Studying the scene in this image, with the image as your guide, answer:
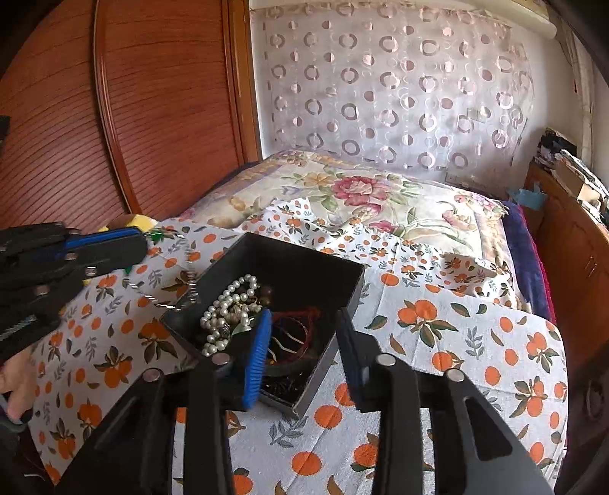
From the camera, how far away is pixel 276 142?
2077mm

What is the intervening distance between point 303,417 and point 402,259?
59.5cm

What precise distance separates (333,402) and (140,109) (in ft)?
3.363

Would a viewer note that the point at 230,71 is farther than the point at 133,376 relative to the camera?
Yes

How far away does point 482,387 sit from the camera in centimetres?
14.2

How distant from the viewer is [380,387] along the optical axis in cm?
6.8

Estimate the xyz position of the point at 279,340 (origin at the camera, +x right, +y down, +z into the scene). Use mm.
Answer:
(-20, 72, 193)

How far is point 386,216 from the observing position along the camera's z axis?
0.842 meters

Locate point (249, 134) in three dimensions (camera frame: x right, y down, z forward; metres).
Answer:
(-0.497, -1.138, 1.936)

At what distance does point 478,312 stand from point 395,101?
182.8 centimetres

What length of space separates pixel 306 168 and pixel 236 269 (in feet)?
3.470

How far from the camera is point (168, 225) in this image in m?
0.381

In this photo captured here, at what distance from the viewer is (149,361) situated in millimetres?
184

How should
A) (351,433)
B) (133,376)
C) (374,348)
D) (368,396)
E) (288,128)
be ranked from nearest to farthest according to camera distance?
(368,396) → (374,348) → (351,433) → (133,376) → (288,128)

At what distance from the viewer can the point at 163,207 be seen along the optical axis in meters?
0.864

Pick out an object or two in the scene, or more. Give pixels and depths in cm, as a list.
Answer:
- bed (469, 399): 5.1 cm
- white orange-print cloth (476, 343): 17.7 cm
- open black rectangular box (293, 267): 22.4 cm

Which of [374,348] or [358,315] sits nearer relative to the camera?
[374,348]

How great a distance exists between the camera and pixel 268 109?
1.879 m
